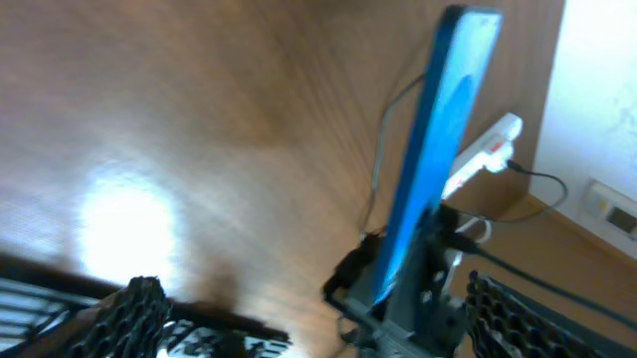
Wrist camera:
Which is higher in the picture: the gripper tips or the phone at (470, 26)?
the phone at (470, 26)
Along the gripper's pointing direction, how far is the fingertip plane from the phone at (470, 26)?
68mm
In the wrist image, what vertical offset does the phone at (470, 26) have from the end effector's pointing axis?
71mm up
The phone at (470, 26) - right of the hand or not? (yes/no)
yes
